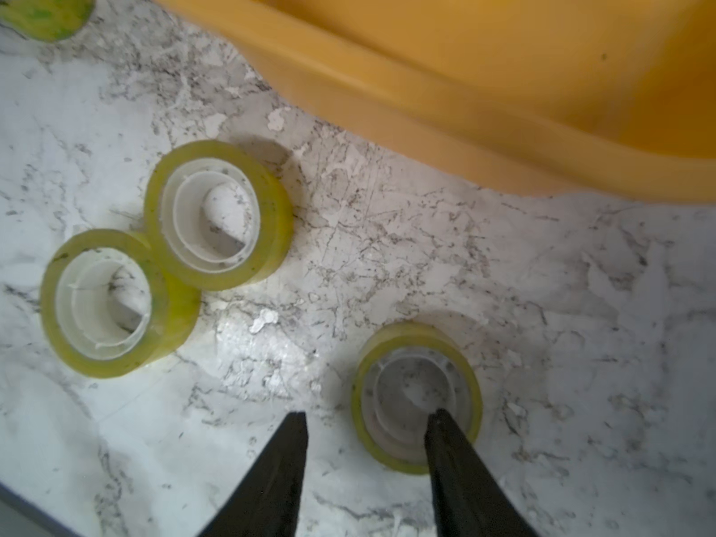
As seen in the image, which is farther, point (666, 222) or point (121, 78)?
point (121, 78)

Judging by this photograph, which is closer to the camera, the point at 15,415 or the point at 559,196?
the point at 559,196

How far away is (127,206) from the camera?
0.125 meters

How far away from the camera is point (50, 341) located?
4.30 inches

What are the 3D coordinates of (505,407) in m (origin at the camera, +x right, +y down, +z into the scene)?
(0.055, 0.048, 0.111)

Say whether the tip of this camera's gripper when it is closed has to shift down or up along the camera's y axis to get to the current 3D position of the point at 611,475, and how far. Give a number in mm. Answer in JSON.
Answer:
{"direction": "down", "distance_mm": 21}

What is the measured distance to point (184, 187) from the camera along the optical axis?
106mm

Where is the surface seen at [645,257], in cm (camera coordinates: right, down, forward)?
(10.3, -0.4, 10.4)

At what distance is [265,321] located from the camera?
0.392 feet

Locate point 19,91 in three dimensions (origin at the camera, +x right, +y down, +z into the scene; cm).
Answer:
(-14.1, -6.9, 12.8)

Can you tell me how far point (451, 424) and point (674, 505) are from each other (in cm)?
9.7

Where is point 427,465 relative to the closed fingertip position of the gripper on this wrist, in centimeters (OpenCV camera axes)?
(2.0, 1.5, 0.8)

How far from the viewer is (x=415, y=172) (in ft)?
0.366

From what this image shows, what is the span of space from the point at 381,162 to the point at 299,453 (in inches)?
3.72

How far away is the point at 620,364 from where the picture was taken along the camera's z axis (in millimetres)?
106

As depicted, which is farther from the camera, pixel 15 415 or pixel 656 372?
pixel 15 415

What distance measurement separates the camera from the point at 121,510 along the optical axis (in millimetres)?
129

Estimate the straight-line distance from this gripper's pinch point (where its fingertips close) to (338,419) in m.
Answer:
0.025

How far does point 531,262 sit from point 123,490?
0.603 ft

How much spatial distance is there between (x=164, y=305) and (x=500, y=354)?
0.396 ft

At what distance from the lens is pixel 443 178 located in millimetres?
110

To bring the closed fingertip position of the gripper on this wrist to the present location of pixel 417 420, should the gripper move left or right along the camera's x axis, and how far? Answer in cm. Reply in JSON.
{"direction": "right", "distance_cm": 1.9}

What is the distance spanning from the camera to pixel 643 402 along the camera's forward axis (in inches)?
4.16

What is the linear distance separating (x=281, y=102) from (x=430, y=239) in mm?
75

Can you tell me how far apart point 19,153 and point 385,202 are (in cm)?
15.4
